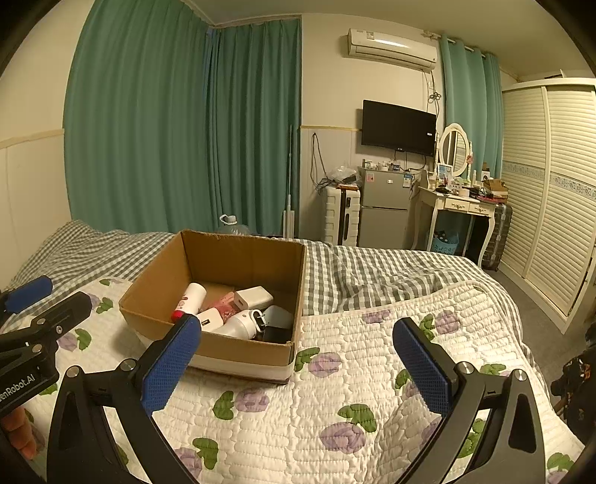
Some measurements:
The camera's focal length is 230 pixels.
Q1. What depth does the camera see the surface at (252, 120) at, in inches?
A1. 78.5

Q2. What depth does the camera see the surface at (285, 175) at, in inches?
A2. 85.8

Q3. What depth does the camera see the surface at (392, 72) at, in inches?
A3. 64.6

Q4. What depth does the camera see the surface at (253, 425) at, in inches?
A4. 7.8

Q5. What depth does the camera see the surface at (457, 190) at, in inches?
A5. 64.5

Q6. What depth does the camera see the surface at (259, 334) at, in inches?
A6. 11.9

